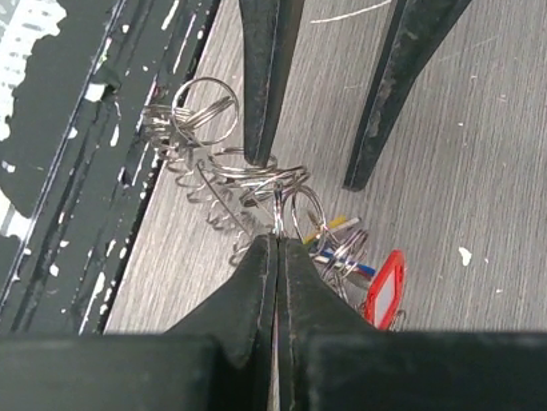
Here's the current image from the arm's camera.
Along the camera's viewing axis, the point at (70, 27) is 34.5 centimetres out.
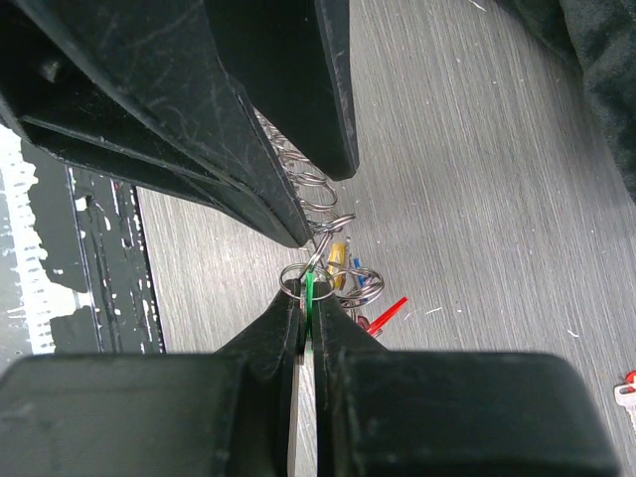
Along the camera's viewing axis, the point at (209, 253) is 38.7 centimetres out.
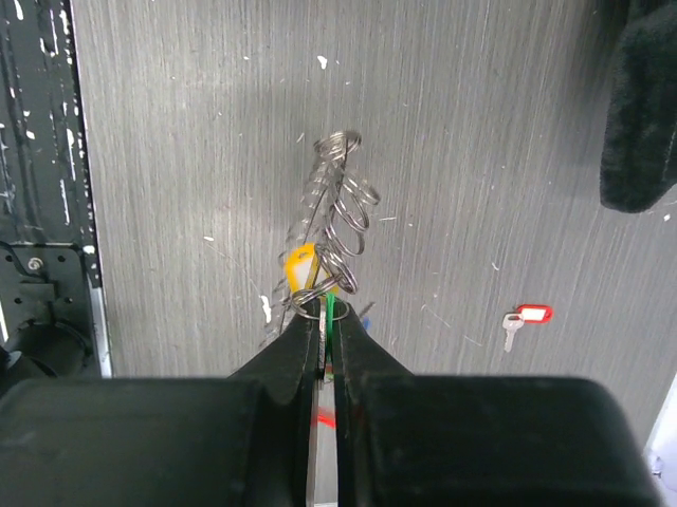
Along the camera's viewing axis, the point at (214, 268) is 39.6 centimetres out.
